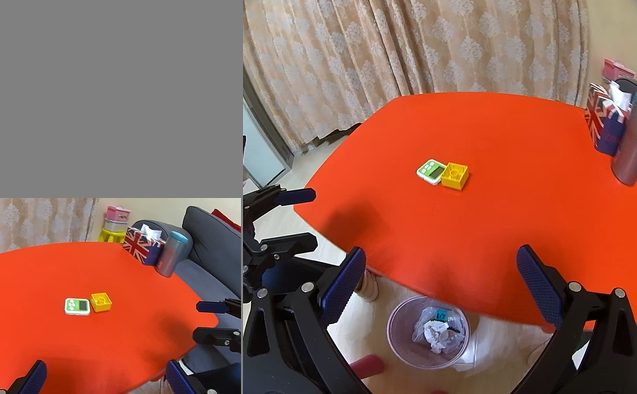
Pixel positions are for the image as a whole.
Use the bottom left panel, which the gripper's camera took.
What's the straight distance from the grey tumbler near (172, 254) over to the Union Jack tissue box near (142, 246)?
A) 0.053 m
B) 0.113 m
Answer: B
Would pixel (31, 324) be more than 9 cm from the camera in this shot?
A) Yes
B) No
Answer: A
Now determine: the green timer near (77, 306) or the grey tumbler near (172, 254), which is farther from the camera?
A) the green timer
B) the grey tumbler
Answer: B
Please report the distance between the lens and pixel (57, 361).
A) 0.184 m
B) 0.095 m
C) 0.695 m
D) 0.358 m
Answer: A
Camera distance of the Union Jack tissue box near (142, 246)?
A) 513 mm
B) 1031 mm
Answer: A
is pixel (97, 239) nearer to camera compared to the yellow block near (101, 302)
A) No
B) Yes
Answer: A
